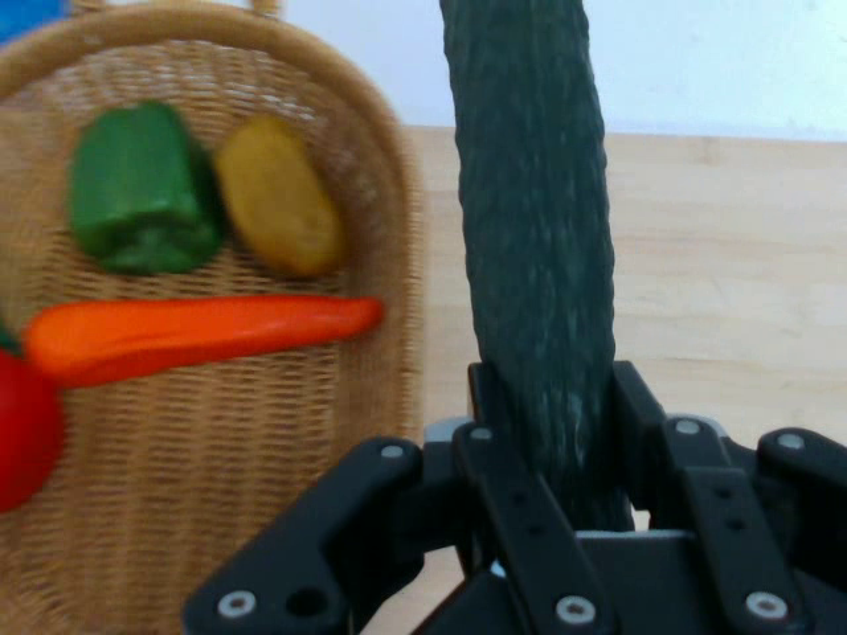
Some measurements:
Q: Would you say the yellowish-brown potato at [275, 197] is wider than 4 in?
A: no
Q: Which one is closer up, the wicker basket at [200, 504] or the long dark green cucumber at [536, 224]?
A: the long dark green cucumber
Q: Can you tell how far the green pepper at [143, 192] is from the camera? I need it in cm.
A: about 38.8 cm
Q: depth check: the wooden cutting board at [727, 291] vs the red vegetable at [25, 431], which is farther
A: the wooden cutting board
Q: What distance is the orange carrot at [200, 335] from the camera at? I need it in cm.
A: about 40.6 cm
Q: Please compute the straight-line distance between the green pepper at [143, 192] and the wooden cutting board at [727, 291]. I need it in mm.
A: about 315 mm
